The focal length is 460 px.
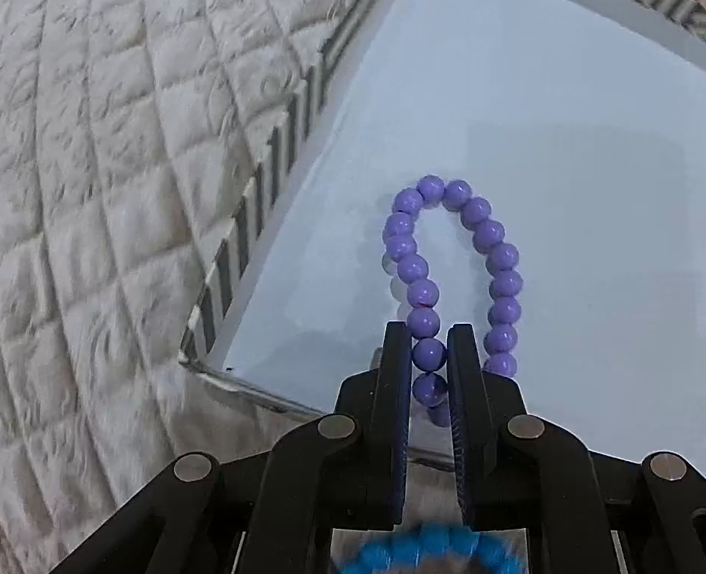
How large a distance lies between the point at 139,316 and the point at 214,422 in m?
0.044

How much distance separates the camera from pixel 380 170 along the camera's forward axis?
0.156 metres

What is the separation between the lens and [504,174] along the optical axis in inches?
6.13

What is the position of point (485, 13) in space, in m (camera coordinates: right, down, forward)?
(0.057, -0.123, 0.177)

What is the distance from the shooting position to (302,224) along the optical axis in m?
0.151

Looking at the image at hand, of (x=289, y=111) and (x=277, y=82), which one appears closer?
(x=289, y=111)

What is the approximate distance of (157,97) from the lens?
171 mm

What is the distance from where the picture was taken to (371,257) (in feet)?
0.488

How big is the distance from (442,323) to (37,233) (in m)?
0.157

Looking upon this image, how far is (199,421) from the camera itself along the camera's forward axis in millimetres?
139

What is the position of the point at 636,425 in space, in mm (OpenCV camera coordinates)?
(96, 52, 136)

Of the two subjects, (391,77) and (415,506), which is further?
(391,77)

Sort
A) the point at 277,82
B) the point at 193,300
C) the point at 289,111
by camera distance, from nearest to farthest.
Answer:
the point at 289,111, the point at 193,300, the point at 277,82

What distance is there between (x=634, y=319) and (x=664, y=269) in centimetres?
2.6

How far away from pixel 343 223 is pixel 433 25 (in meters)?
0.099

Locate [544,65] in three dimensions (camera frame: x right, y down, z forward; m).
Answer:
(0.080, -0.094, 0.170)

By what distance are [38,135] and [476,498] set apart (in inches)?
8.30

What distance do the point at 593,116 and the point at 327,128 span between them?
10.9cm

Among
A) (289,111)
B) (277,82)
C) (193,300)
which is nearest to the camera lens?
(289,111)

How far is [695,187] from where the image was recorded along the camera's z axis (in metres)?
0.158

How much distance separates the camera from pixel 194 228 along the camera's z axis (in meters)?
0.158

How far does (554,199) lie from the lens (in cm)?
15.4

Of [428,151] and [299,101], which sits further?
[428,151]
